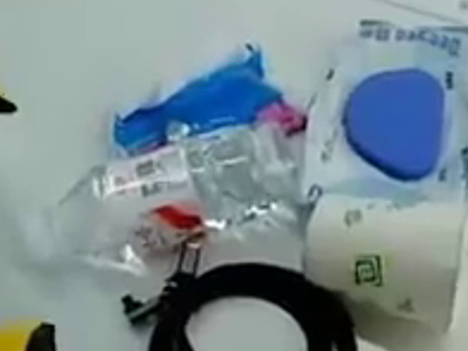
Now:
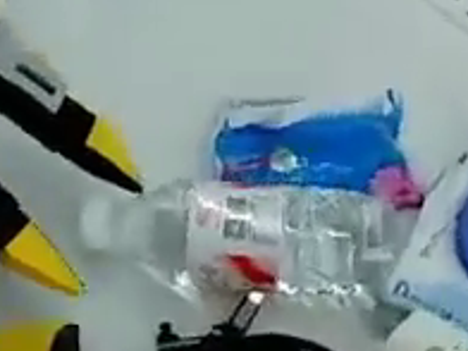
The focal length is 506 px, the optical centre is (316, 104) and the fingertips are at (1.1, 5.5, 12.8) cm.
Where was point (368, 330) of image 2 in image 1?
[298, 235]
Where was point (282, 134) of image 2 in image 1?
[167, 108]
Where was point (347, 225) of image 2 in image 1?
[242, 151]
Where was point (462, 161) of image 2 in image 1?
[330, 77]
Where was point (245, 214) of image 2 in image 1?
[155, 173]
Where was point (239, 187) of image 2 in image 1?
[143, 155]
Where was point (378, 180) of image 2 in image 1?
[261, 117]
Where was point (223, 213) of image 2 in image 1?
[136, 179]
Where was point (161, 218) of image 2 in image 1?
[86, 205]
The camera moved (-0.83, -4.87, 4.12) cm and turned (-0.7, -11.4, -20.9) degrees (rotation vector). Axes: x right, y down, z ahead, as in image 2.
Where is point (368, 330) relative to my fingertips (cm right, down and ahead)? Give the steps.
Match in image 1: (298, 235)
Lens distortion: too large to triangulate
Depth ≈ 27.5 cm
Right of the camera ≈ 3.1 cm
Down from the camera ≈ 13.3 cm
Offset = (right, down, depth) - fingertips = (3.1, 13.3, 27.5) - (1.1, 5.5, 12.8) = (2.0, 7.8, 14.7) cm
Is that point where the fingertips would close? no
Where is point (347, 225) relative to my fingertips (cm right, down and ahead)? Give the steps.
Match in image 1: (242, 151)
Lens distortion: small
Corrected for the turn = (242, 151) rotated by (0.7, 11.4, 20.9) degrees = (330, 133)
Parallax in y = 133 - 225 = -92 px
Pixels from centre = 133 - 104 = 29 px
Depth = (focal length * move down - pixels from centre * move ahead) / parallax = (506 * (-4.87) - 29 * 4.12) / (-92) = (-2464.22 - 119.48) / (-92) = -2583.7 / (-92) = 28.1 cm
Right of the camera ≈ 1.8 cm
Down from the camera ≈ 6.9 cm
Offset = (right, down, depth) - fingertips = (1.8, 6.9, 28.1) - (1.1, 5.5, 12.8) = (0.7, 1.4, 15.3) cm
Is that point where the fingertips would close? no
